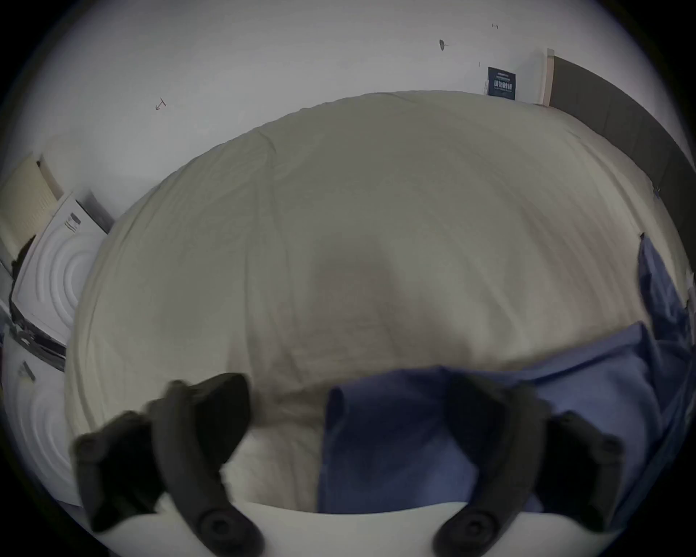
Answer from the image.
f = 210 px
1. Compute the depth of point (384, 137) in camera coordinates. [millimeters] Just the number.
235
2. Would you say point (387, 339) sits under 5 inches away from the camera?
Yep.
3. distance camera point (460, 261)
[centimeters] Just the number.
12.3
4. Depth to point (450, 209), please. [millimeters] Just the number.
147
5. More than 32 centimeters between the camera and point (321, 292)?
Nope.
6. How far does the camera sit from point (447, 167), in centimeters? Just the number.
17.7
